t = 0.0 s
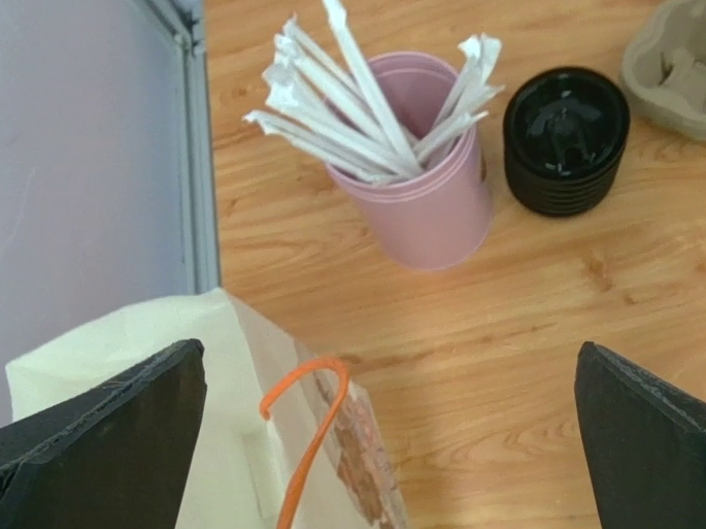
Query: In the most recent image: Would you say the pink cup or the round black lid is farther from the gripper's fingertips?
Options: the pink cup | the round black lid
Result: the round black lid
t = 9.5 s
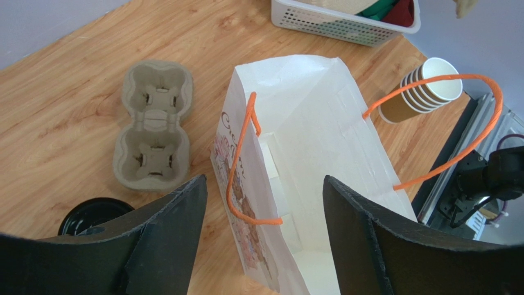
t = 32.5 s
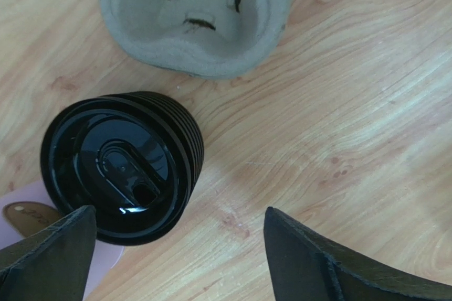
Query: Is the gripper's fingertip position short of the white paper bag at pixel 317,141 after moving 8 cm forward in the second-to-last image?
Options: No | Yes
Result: Yes
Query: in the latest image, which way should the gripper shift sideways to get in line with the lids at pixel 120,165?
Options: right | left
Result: left
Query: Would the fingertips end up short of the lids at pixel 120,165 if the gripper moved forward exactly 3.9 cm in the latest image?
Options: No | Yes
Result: Yes
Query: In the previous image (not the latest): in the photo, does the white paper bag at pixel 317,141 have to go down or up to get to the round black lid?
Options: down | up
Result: down
